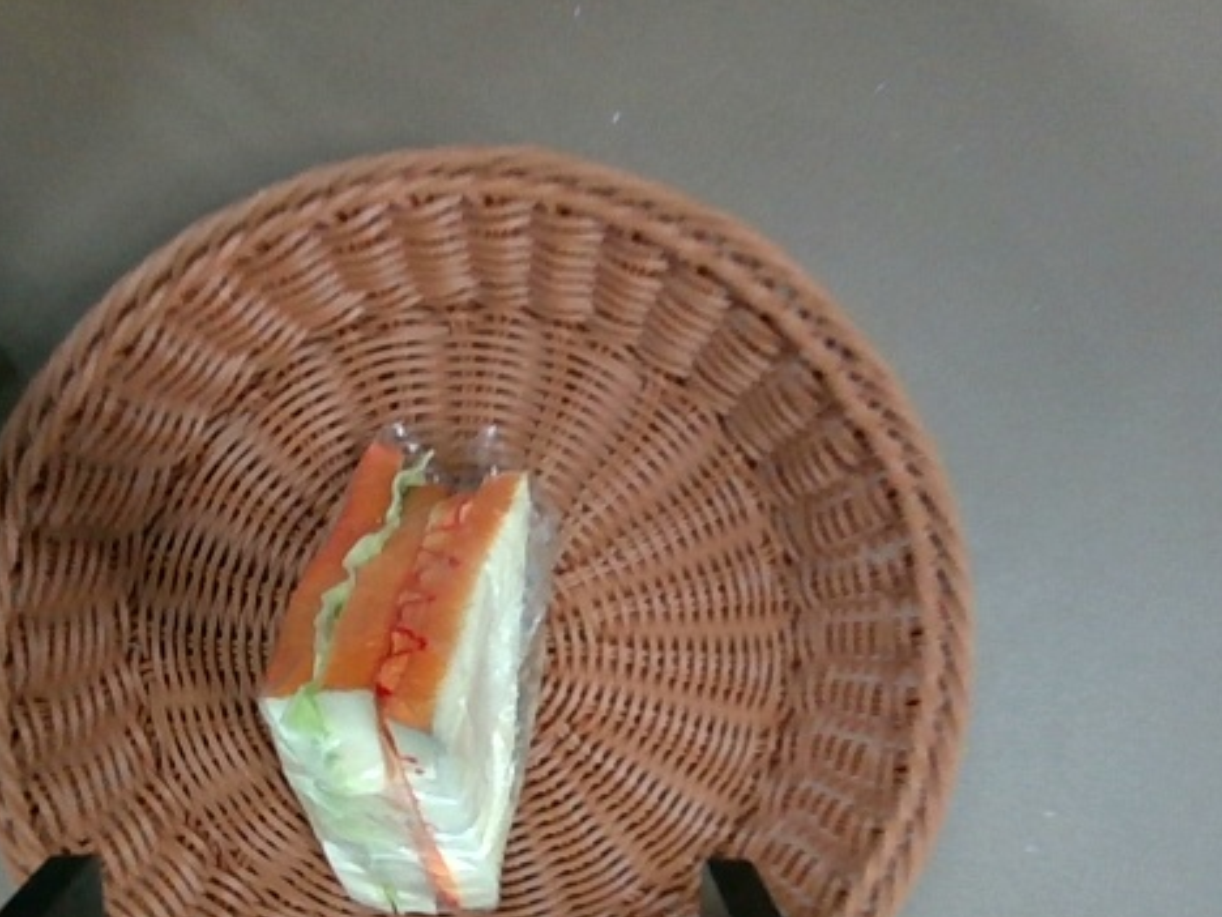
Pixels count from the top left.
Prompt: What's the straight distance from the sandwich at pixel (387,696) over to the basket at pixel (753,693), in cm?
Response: Best guess: 16.3 cm.

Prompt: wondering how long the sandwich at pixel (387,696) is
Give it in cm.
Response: Somewhere around 14.2 cm.

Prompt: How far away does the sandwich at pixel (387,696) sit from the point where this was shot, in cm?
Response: I'd say 21.3 cm.

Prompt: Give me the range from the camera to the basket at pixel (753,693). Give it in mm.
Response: Approximately 333 mm.

